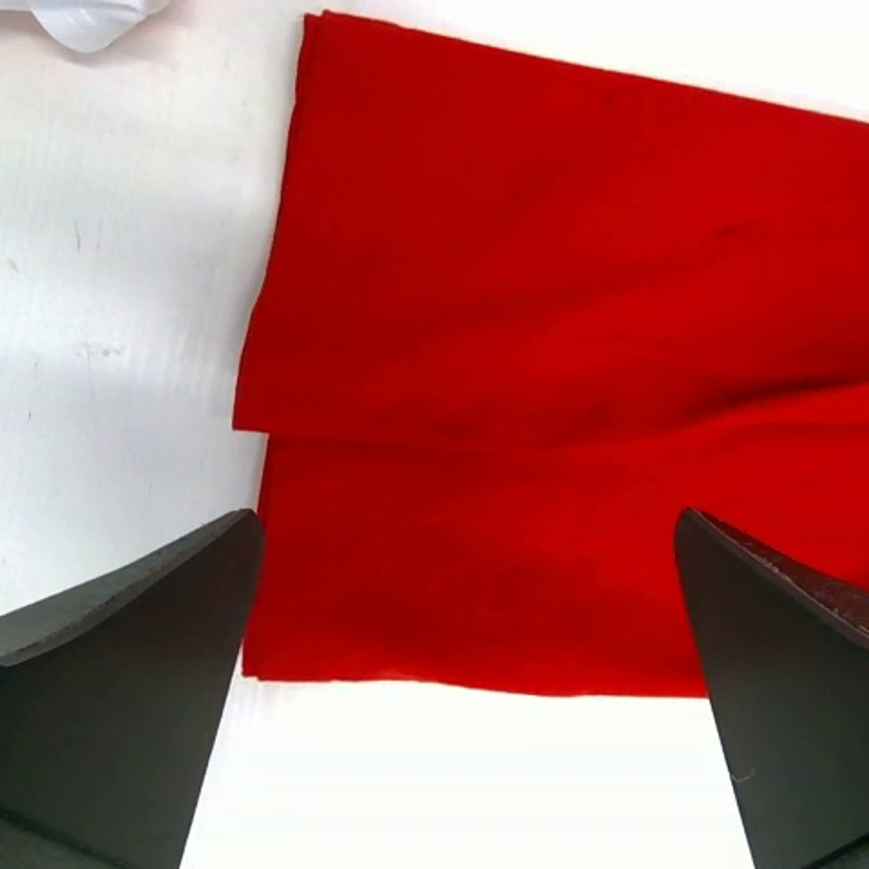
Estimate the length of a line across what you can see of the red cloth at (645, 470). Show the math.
Physical span ≈ 19.9 cm
Endpoints: (632, 693), (668, 84)
Apparent span = sqrt((668 - 632)^2 + (693 - 84)^2) = 610 px
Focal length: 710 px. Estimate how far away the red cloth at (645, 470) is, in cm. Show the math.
Distance from the camera = focal length * physical span / apparent span = 710 * 19.9 / 610 = 23.2 cm
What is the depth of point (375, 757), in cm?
23.5
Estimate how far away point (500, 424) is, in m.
0.224
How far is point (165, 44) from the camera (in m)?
0.206
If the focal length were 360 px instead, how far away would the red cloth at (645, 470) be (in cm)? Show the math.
Distance from the camera = focal length * physical span / apparent span = 360 * 19.9 / 610 = 11.7 cm
